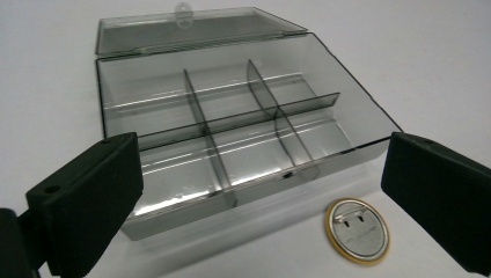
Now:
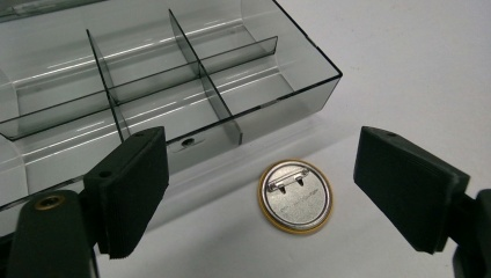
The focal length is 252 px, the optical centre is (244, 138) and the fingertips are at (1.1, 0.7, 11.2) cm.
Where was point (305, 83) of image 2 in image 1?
[365, 136]
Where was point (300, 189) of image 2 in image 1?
[361, 224]
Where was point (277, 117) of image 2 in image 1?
[341, 163]
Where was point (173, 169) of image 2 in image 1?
[255, 196]
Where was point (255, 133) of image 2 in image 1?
[323, 174]
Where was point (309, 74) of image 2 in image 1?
[369, 128]
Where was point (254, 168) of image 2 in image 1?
[320, 202]
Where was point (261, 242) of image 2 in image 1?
[330, 268]
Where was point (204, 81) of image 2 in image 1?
[278, 123]
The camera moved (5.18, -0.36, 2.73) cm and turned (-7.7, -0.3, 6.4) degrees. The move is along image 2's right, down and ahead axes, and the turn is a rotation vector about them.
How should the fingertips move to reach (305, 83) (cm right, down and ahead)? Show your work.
Same point in image 1: (365, 136)
Lens distortion: small
Corrected for the turn = (365, 136) rotated by (7.7, 0.3, -6.4) degrees = (365, 88)
Shift in x = 365 - 305 = 60 px
Pixels from centre = 365 - 244 = 121 px
Depth = (focal length · move right - pixels from centre · move ahead) / shift = (252 · 5.18 - 121 · 2.73) / 60 = (1305.36 - 330.33) / 60 = 975.03 / 60 = 16.3 cm
Right of the camera = (x - centre x) · depth / focal length = (305 - 244) · 16.3 / 252 = 3.9 cm
Down from the camera = (y - centre y) · depth / focal length = (83 - 138) · 16.3 / 252 = -3.6 cm
From the fingertips = (right, down, depth) - fingertips = (3.9, -3.6, 16.3) - (1.1, 0.7, 11.2) = (2.8, -4.3, 5.1) cm
If I closed now, would that point be between the fingertips? no
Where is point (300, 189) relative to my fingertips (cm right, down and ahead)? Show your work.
Same point in image 1: (361, 224)
Lens distortion: small
Corrected for the turn = (361, 224) rotated by (7.7, 0.3, -6.4) degrees = (366, 175)
Shift in x = 366 - 300 = 66 px
Pixels from centre = 366 - 244 = 122 px
Depth = (focal length · move right - pixels from centre · move ahead) / shift = (252 · 5.18 - 122 · 2.73) / 66 = (1305.36 - 333.06) / 66 = 972.3 / 66 = 14.7 cm
Right of the camera = (x - centre x) · depth / focal length = (300 - 244) · 14.7 / 252 = 3.3 cm
Down from the camera = (y - centre y) · depth / focal length = (189 - 138) · 14.7 / 252 = 3.0 cm
From the fingertips = (right, down, depth) - fingertips = (3.3, 3.0, 14.7) - (1.1, 0.7, 11.2) = (2.2, 2.3, 3.5) cm
If I closed now, would that point be between the fingertips? no
